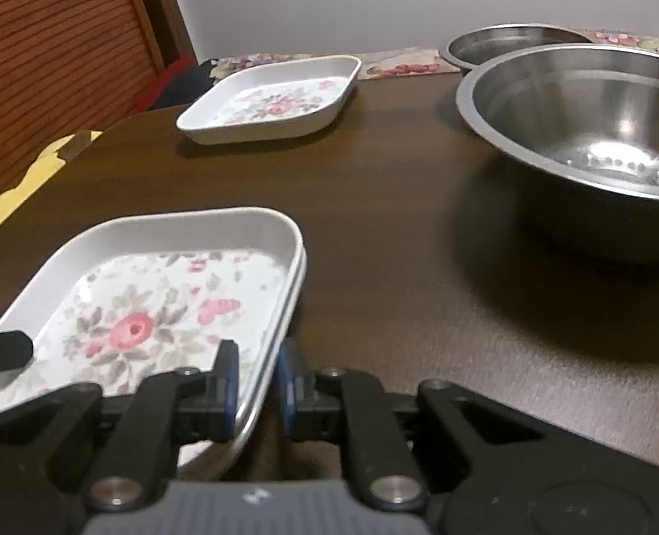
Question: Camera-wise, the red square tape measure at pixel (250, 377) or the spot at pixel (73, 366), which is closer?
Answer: Not in this picture.

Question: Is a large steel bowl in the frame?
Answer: Yep.

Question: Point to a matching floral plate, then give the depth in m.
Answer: (276, 104), 0.408 meters

